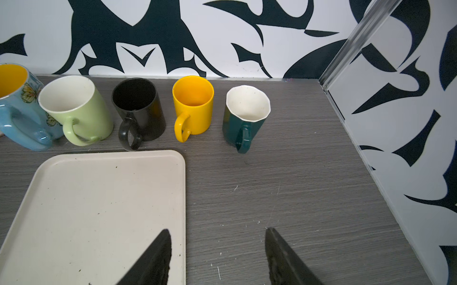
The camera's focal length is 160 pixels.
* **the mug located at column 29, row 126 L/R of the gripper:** Left
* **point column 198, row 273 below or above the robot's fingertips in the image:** Below
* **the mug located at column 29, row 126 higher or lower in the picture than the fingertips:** Higher
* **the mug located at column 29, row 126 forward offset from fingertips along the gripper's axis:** 20.0 centimeters
